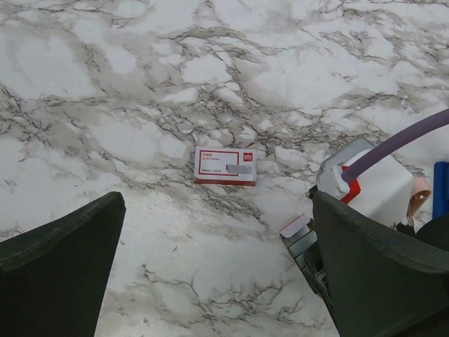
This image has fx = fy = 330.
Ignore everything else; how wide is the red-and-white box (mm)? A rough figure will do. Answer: about 39 millimeters
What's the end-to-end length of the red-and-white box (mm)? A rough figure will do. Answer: about 66 millimeters
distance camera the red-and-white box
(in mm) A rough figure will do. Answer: about 358 millimeters
